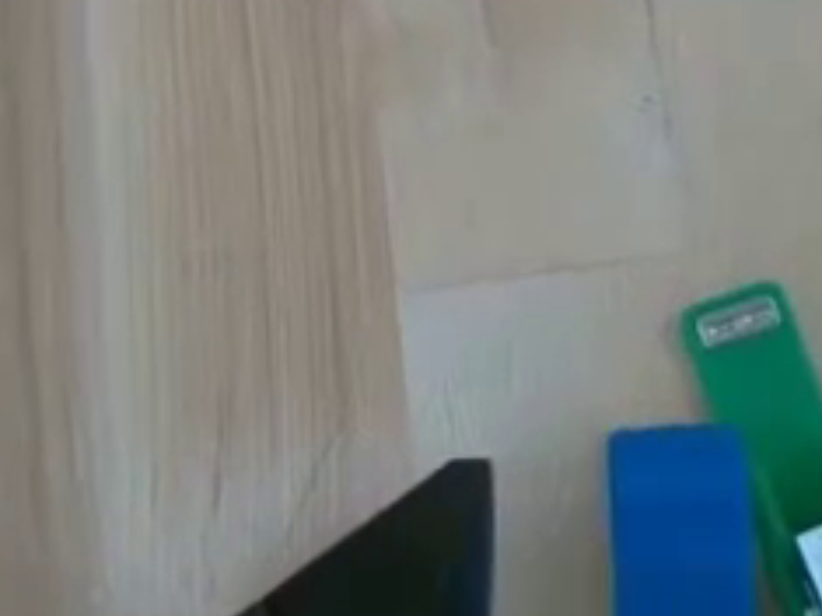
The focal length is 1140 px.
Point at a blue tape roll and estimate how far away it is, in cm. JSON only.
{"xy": [680, 477], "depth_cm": 14.6}
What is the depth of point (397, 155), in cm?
17.3
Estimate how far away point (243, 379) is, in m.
0.17
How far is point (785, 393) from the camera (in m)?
0.16
